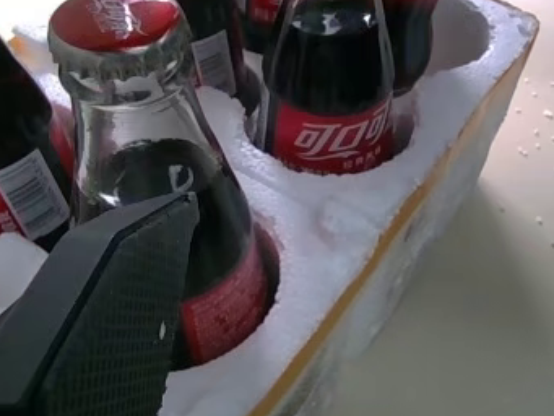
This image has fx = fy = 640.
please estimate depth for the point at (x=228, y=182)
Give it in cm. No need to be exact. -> 17 centimeters
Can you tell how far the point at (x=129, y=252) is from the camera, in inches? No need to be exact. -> 3 inches
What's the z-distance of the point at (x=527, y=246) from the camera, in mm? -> 312 millimeters
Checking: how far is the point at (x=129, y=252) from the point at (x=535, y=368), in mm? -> 237 millimeters
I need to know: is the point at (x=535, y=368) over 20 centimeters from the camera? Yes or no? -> Yes
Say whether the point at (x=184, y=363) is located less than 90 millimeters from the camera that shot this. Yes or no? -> No
